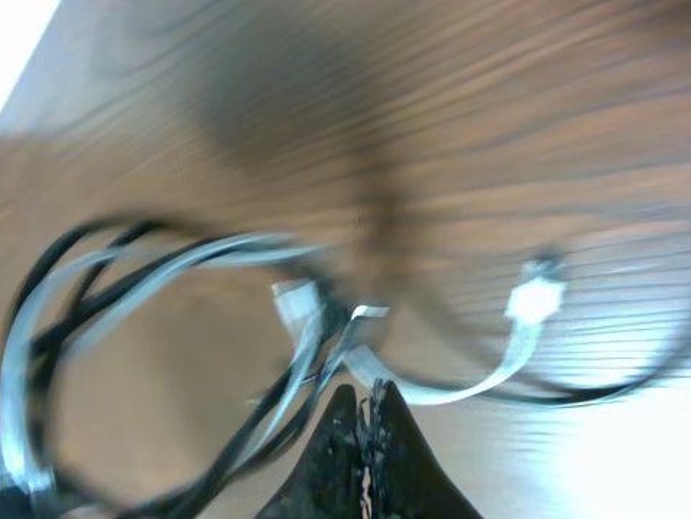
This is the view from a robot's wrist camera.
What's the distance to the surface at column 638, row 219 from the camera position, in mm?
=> 188 millimetres.
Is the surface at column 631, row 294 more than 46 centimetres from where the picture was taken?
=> No.
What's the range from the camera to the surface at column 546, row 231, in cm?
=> 21.7 centimetres.
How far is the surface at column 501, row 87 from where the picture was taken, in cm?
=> 22.0 centimetres.
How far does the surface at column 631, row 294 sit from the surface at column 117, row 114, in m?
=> 0.565 metres.
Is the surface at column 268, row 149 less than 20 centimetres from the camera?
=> No.
